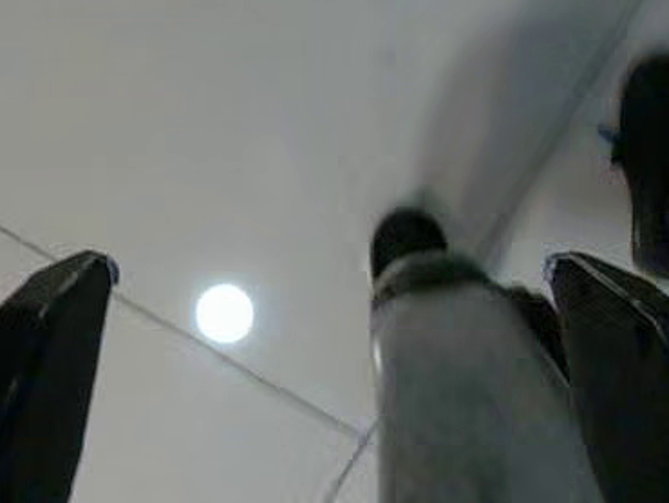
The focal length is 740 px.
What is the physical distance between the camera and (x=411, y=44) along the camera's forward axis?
0.628 metres

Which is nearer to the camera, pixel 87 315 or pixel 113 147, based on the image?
pixel 87 315

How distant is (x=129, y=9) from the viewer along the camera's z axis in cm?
62.9

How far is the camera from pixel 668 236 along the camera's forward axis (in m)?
0.631

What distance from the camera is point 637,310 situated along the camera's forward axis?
0.091 metres

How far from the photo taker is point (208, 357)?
2.252 feet

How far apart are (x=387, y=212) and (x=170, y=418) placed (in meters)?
0.278

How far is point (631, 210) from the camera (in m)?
0.643

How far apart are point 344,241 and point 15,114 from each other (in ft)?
1.055

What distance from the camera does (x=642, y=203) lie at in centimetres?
63.1

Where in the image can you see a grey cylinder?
(461,456)

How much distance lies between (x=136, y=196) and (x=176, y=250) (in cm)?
6.1

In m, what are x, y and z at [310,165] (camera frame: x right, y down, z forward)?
(-0.022, -0.076, 0.650)

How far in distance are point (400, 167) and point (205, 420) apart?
0.967ft

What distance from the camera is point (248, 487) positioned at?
70.7cm

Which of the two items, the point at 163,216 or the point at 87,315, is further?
the point at 163,216

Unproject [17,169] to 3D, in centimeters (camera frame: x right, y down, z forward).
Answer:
(-29.2, -7.5, 65.8)

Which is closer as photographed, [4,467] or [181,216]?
[4,467]
